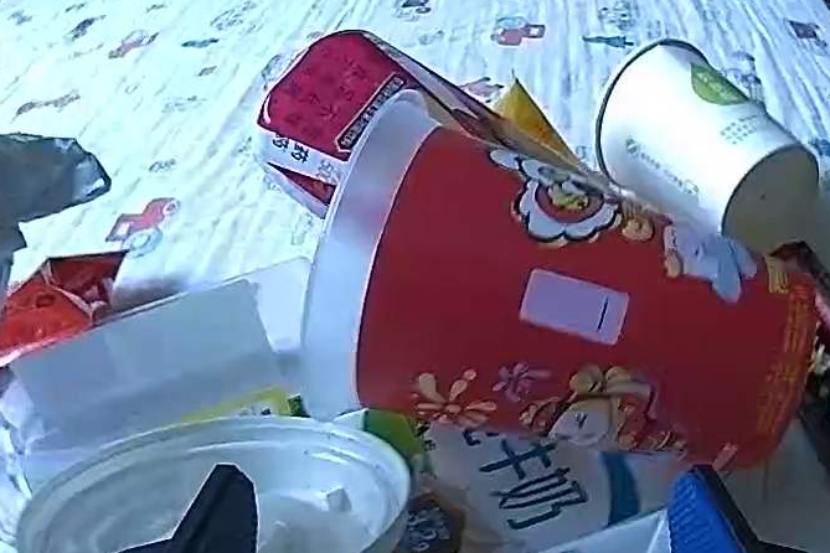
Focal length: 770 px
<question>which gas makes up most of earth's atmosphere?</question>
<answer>nitrogen</answer>
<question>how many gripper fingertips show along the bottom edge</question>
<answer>two</answer>
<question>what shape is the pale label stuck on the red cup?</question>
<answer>rectangular</answer>
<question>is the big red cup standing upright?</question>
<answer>no, it's on its side</answer>
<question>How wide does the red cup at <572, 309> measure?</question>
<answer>60 mm</answer>
